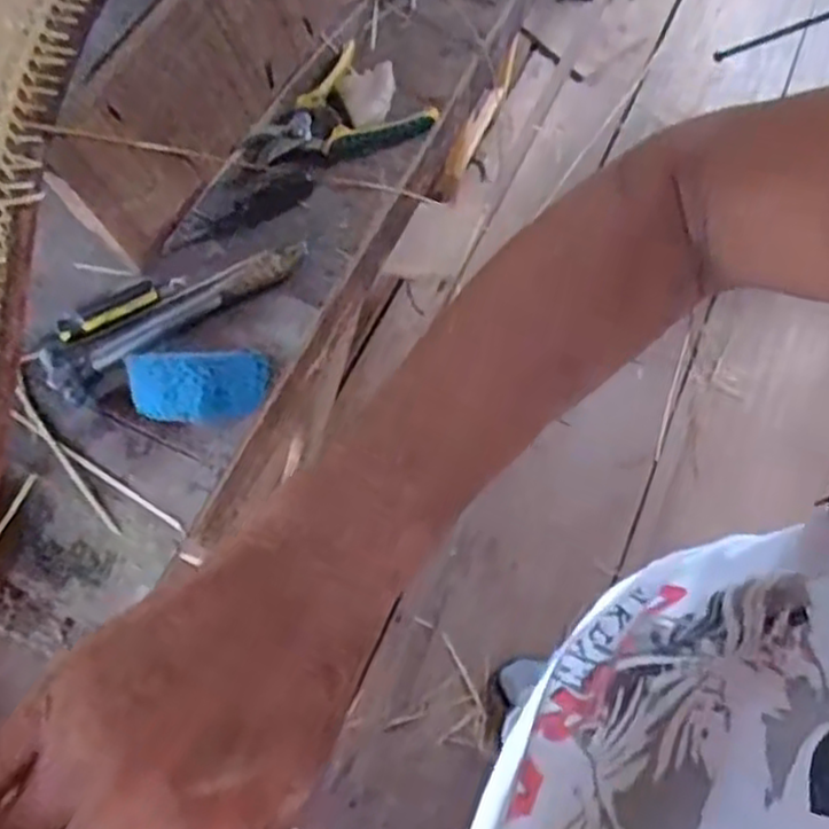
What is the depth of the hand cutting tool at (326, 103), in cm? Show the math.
Edge pixels: (273, 167), (384, 63)
Physical size parallel to the image plane ≈ 14.9 cm
Size in pixels = sqrt((384 - 273)^2 + (167 - 63)^2) = 152 px
Focal length ≈ 810 px
Depth = focal length * physical size / size in pixels = 810 * 14.9 / 152 = 79.4 cm
